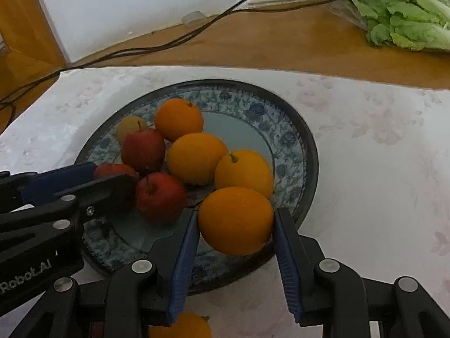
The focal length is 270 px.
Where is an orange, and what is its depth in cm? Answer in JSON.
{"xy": [235, 216], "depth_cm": 10.6}
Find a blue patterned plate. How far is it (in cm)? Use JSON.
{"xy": [247, 116], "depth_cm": 20.6}
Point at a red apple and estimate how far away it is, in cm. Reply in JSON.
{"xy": [160, 195], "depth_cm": 13.8}
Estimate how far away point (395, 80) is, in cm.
23.6
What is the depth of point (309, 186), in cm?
14.3
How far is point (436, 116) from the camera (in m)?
0.186
